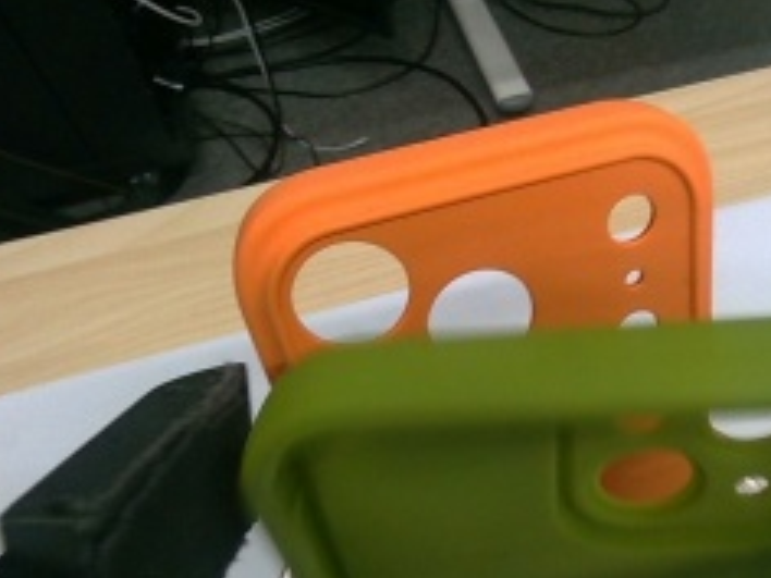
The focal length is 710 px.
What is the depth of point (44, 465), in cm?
23.9
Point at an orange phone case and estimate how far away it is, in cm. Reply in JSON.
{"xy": [485, 210], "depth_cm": 9.7}
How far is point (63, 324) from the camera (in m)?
0.292
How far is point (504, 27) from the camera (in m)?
1.486
